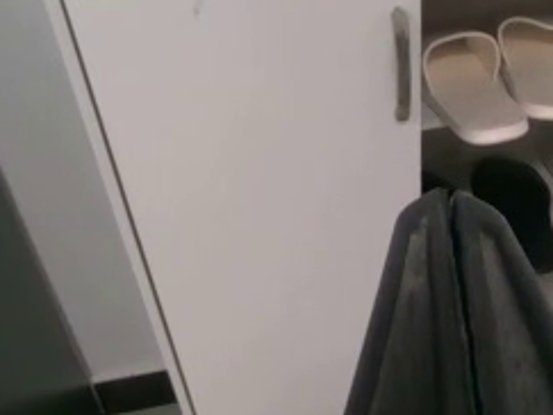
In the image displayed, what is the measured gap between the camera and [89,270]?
1000mm

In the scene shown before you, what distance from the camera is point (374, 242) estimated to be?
66.9cm

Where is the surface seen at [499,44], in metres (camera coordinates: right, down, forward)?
(0.221, -0.161, 0.718)

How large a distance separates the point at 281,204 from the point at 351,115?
0.325 ft

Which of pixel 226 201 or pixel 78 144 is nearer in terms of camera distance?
pixel 226 201

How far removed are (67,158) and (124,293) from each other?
0.688 feet

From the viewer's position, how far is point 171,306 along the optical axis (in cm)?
69.2

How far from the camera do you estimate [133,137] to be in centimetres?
58.9

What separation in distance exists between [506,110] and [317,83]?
0.669 feet

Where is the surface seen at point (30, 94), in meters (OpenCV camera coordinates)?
(-0.259, -0.120, 0.856)

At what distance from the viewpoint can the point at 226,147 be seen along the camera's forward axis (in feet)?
1.97

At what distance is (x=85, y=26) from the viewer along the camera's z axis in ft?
1.76

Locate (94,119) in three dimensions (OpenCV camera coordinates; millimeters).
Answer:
(-130, -63, 575)

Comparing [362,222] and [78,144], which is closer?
[362,222]

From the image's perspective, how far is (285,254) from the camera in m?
0.67

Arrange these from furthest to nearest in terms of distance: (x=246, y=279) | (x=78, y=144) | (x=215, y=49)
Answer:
(x=78, y=144)
(x=246, y=279)
(x=215, y=49)

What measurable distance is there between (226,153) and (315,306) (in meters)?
0.19

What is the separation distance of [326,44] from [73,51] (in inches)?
6.95

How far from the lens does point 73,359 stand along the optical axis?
104.8 centimetres

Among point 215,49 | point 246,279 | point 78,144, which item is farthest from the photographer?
point 78,144

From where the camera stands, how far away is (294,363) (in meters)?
0.75

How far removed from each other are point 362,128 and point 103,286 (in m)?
0.54
